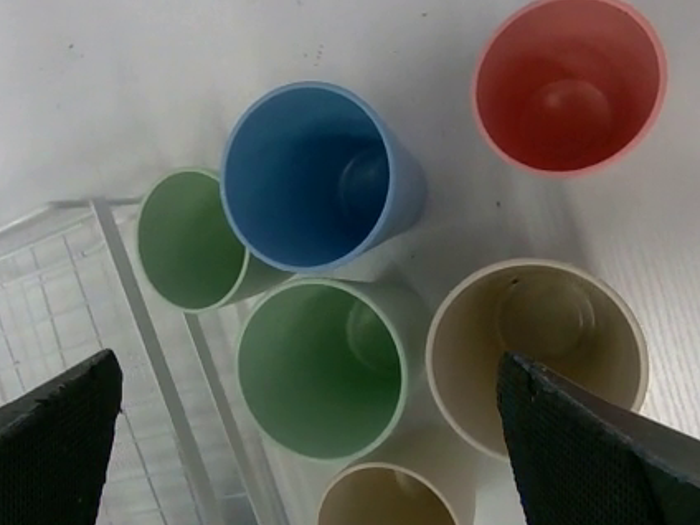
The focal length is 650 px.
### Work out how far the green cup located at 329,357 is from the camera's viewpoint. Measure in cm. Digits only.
39.2

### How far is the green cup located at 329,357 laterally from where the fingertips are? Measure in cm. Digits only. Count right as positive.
1.2

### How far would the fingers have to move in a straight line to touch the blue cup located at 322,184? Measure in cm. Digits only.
25.2

